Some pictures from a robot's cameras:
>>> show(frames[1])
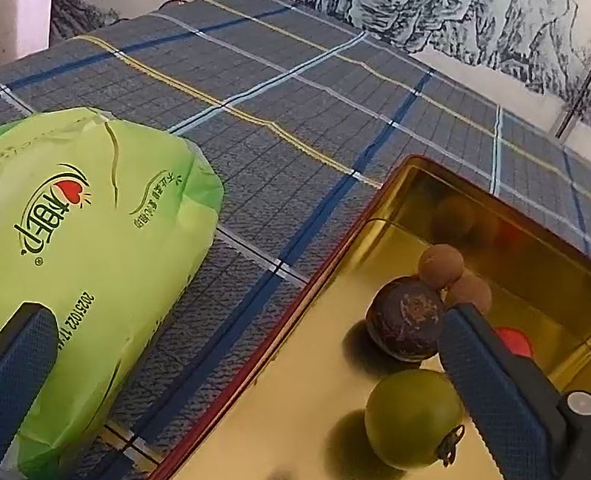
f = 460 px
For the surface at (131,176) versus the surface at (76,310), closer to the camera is the surface at (76,310).
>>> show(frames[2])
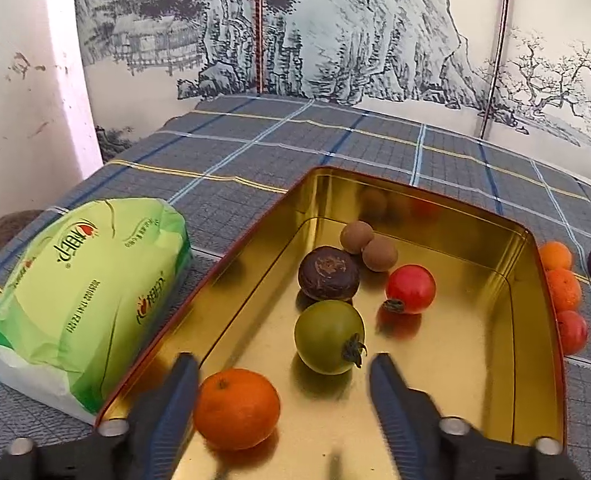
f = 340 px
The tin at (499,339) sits 19 cm from the camera.
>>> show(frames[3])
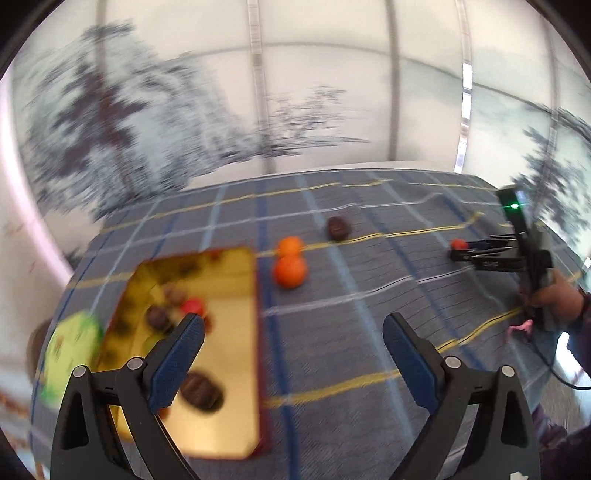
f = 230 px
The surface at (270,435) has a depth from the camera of 15 cm.
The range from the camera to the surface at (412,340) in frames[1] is 18 cm.
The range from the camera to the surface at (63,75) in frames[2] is 71 cm.
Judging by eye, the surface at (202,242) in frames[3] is 38 cm from the camera.
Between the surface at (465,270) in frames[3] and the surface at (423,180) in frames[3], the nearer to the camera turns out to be the surface at (465,270) in frames[3].
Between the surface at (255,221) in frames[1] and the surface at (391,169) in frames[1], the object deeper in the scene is the surface at (391,169) in frames[1].
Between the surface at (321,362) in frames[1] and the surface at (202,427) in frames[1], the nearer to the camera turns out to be the surface at (202,427) in frames[1].
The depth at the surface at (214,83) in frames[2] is 69 cm.
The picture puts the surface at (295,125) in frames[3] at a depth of 67 cm.
